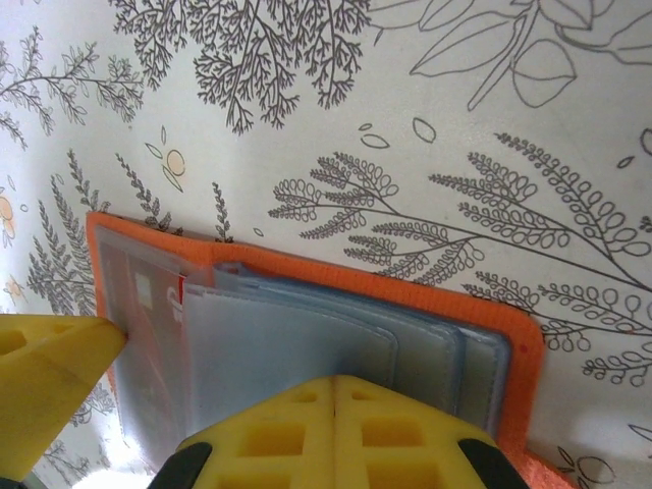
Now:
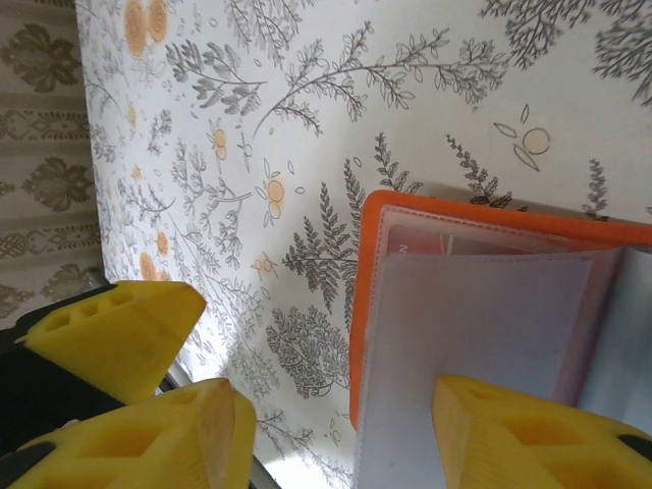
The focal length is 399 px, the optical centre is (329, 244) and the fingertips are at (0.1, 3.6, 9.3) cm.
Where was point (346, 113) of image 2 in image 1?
[41, 126]
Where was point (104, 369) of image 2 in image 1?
out of view
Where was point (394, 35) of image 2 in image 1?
[59, 44]
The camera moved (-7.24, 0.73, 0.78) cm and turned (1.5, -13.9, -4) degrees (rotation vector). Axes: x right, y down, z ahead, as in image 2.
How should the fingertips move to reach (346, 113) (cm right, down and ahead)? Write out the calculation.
Same point in image 1: (41, 126)
Lens distortion: small
With the camera's turn undone = (41, 126) rotated by (-1.5, 13.9, 4) degrees = (177, 137)
Shift in x = 177 − 346 = -169 px
Pixels from centre = 177 − 329 = -152 px
Depth = (focal length × move right − pixels from centre × move ahead) / shift = (399 × (-7.24) − (-152) × 0.78) / (-169) = (-2888.76 − (-118.56)) / (-169) = -2770.2 / (-169) = 16.4 cm
Right of the camera = (x − centre x) × depth / focal length = (346 − 329) × 16.4 / 399 = 0.7 cm
Down from the camera = (y − centre y) × depth / focal length = (113 − 244) × 16.4 / 399 = -5.4 cm
From the fingertips = (right, down, depth) − fingertips = (0.7, -5.4, 16.4) − (0.1, 3.6, 9.3) = (0.6, -9.0, 7.1) cm
If I closed now, would that point be between the fingertips? no
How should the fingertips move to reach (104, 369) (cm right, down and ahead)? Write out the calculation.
Same point in image 1: out of view, so can't triangulate
Depth ≈ 16.2 cm
Right of the camera = (x − centre x) × depth / focal length = (104 − 329) × 16.2 / 399 = -9.1 cm
Down from the camera = (y − centre y) × depth / focal length = (369 − 244) × 16.2 / 399 = 5.1 cm
From the fingertips = (right, down, depth) − fingertips = (-9.1, 5.1, 16.2) − (0.1, 3.6, 9.3) = (-9.2, 1.5, 6.9) cm
If I closed now, would that point be between the fingertips? no
